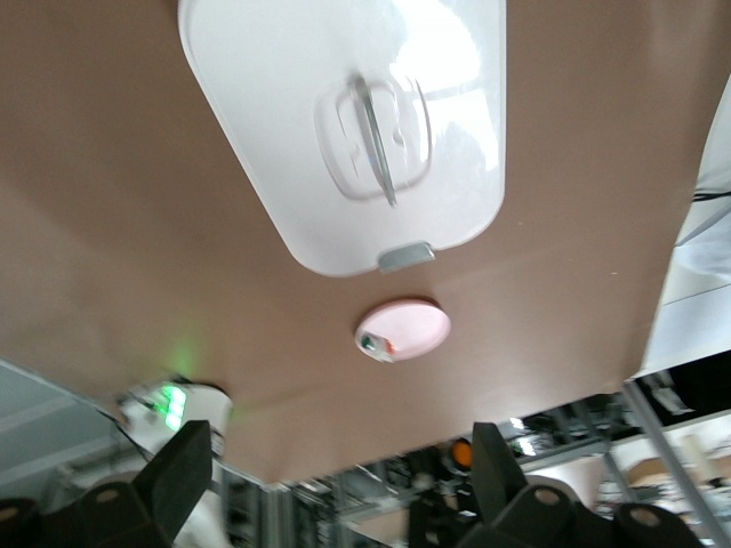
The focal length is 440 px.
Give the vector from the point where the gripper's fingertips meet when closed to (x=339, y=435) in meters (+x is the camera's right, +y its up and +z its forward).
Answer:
(-0.071, -0.373, 1.064)

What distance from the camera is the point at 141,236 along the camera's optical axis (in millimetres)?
612

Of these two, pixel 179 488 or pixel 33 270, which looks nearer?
pixel 179 488

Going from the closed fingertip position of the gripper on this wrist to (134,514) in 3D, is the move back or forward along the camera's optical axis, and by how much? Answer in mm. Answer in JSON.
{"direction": "back", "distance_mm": 69}

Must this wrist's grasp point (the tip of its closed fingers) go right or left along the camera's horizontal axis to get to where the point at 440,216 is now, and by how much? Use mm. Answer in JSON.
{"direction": "right", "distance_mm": 86}

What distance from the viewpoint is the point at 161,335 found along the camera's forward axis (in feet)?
2.547

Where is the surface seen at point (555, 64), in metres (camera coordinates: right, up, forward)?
(0.222, 0.255, 0.522)

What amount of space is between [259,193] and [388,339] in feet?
1.790

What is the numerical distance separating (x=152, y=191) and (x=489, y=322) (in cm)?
66.7

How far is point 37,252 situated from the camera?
1.975ft

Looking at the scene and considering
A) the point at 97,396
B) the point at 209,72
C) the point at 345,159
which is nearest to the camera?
the point at 209,72

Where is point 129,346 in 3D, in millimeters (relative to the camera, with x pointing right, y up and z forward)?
(-428, -121, 786)

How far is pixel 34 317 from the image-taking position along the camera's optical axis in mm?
692

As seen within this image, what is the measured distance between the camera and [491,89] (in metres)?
0.372

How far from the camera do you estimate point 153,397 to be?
891 millimetres

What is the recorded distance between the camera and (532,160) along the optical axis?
623mm

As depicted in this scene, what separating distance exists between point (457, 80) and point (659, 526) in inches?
13.48

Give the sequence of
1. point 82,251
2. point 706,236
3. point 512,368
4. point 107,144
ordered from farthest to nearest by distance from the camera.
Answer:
point 512,368 > point 706,236 > point 82,251 > point 107,144

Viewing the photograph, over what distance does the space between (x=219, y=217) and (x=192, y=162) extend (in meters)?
0.089

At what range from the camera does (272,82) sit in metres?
0.333

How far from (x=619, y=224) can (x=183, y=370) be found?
851 millimetres

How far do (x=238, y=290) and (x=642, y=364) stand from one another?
1105 millimetres

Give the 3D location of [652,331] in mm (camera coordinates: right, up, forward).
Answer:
(696, -130, 1077)

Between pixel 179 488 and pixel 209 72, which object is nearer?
pixel 179 488

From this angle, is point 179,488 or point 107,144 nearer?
point 179,488

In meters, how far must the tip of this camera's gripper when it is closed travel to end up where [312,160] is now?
0.282

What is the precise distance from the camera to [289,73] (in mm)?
330
